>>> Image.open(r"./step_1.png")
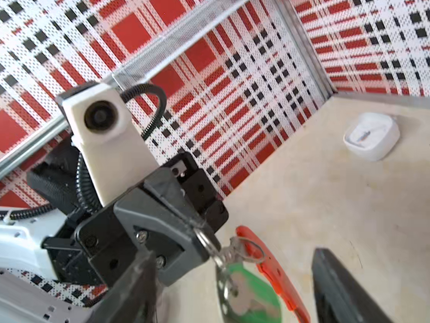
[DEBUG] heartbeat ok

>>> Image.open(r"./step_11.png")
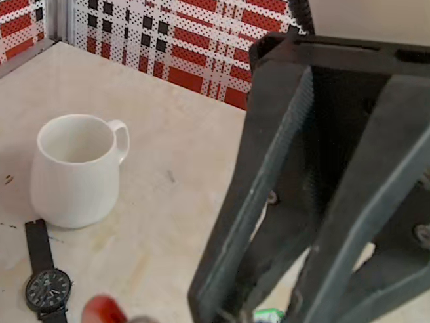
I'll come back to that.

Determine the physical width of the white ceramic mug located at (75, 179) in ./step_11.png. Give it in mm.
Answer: 90 mm
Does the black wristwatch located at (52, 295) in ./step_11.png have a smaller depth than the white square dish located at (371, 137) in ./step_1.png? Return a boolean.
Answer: true
